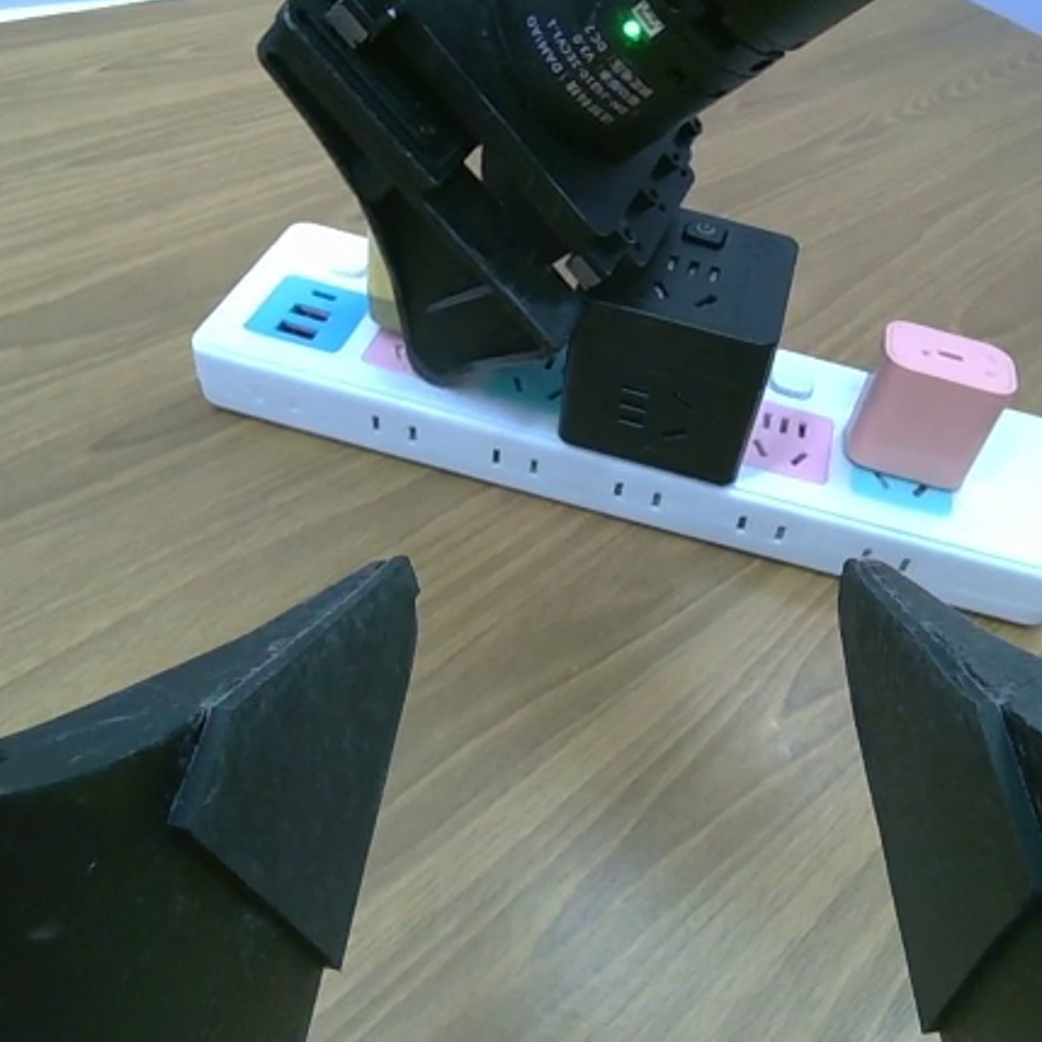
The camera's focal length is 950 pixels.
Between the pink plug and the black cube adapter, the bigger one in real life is the black cube adapter.
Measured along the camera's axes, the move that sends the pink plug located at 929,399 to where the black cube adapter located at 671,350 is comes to 79 mm to the left, 12 mm up and 23 mm back.
